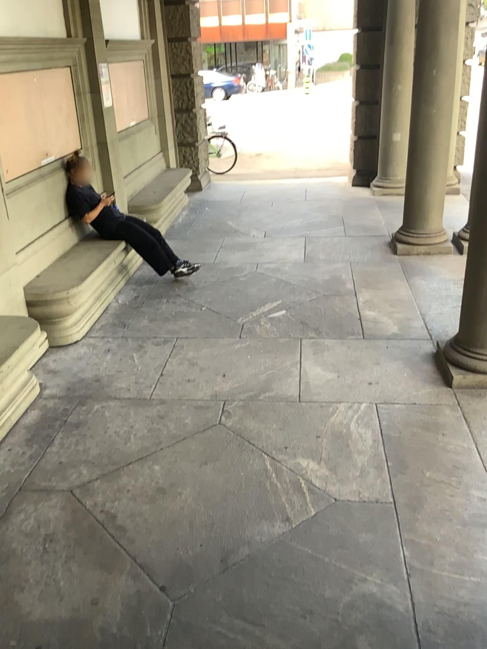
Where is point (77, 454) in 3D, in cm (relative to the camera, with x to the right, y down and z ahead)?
(-97, 75, 367)

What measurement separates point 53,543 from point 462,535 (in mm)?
1921

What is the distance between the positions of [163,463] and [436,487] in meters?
1.47

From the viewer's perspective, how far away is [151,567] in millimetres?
2823

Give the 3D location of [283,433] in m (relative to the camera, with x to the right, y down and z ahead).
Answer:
(0.24, 0.66, 3.81)

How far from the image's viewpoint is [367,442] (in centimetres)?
370

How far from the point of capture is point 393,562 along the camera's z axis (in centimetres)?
282

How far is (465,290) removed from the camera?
4.13 meters

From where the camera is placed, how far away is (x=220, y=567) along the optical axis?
2813mm

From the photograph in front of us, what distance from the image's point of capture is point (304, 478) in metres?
3.40

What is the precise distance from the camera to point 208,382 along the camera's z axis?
14.5 ft

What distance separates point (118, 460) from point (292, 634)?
4.95 feet

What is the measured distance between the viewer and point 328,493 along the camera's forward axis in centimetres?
328

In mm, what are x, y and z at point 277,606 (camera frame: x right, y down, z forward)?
(140, 1165, 2604)

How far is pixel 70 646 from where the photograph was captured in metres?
2.45
